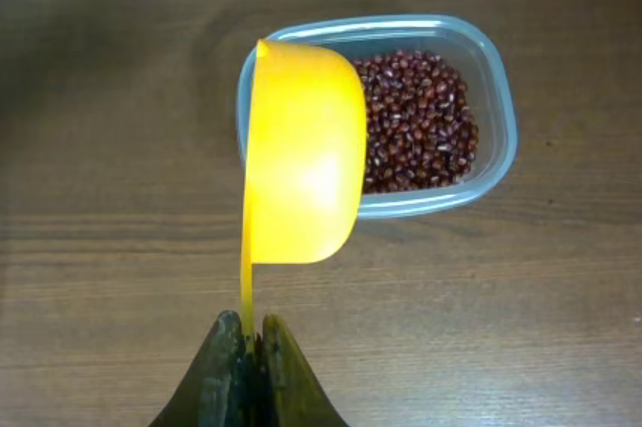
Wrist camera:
Relative to the end effector, the bowl at pixel [359, 38] falls on the right.
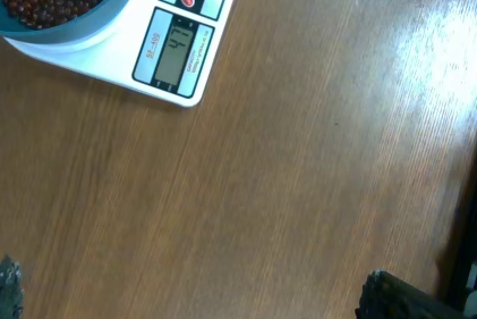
Relative to the end effector, the scale at pixel [148, 53] falls on the left.
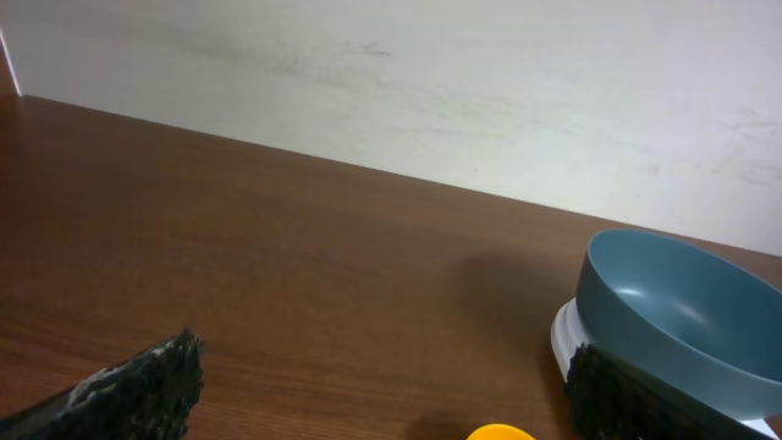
Relative to the end effector, the bowl at pixel [679, 312] falls on the right.
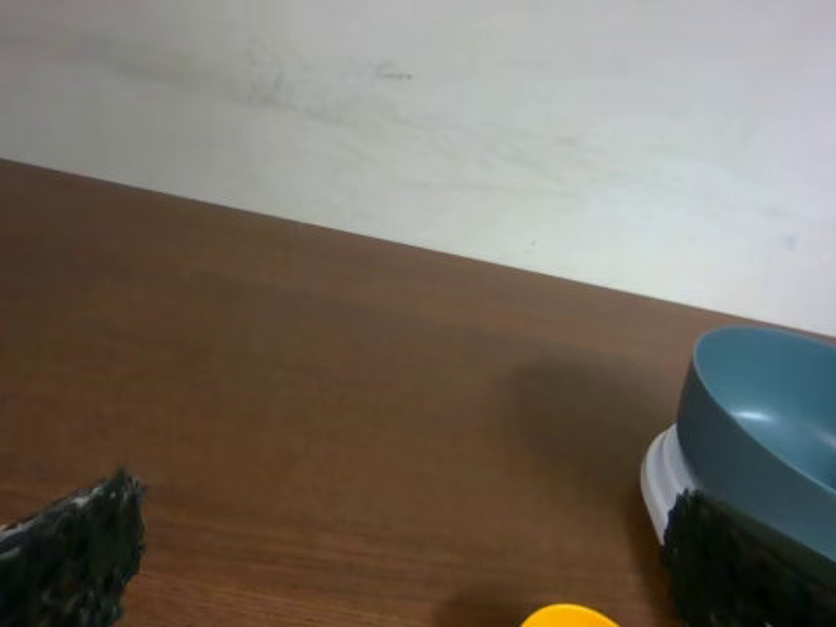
Relative to the end effector, the bowl at pixel [824, 444] falls on the right.
